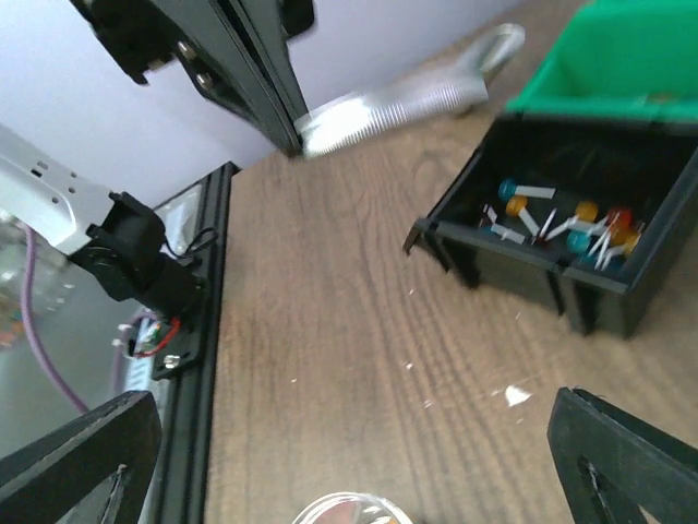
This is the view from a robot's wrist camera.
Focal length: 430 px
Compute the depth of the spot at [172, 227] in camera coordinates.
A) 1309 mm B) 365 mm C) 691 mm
C
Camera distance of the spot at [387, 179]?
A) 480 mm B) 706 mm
A
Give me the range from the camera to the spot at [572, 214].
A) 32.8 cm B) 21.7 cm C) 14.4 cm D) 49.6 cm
A
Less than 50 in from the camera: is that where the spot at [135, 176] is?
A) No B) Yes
B
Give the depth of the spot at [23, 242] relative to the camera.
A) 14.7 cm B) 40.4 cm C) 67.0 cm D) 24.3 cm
C
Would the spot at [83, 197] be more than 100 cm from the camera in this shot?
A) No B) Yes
A
